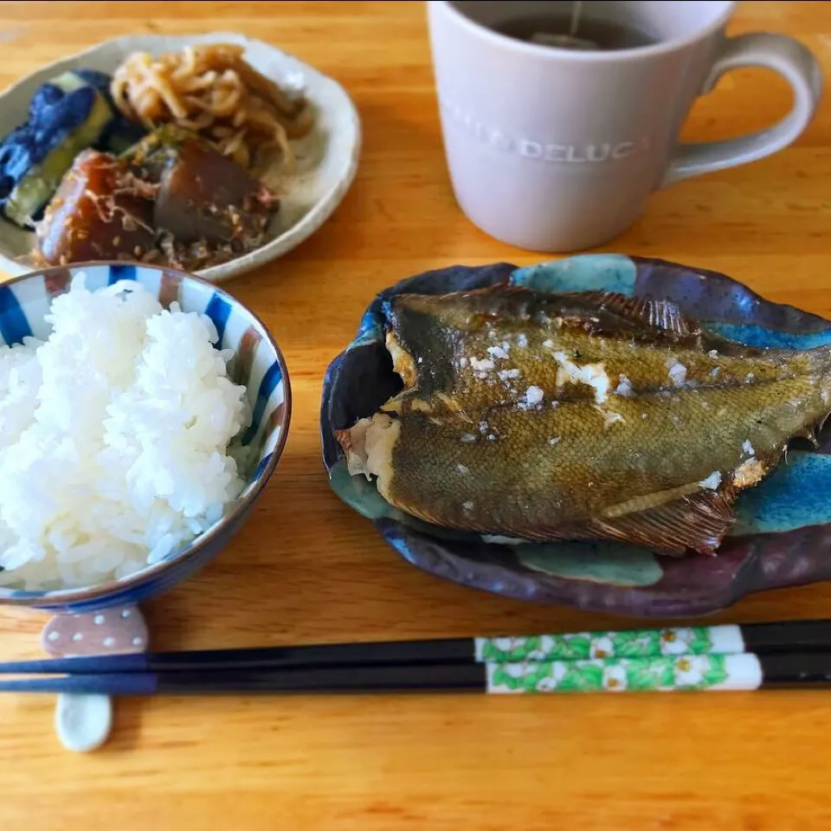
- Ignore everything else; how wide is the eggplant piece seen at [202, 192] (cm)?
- 3.7cm
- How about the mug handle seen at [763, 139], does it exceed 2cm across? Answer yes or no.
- yes
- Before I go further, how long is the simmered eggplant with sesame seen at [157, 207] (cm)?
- 8.7cm
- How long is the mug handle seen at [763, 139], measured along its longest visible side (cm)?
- 6.9cm
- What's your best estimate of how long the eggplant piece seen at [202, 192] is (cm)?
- 5.9cm
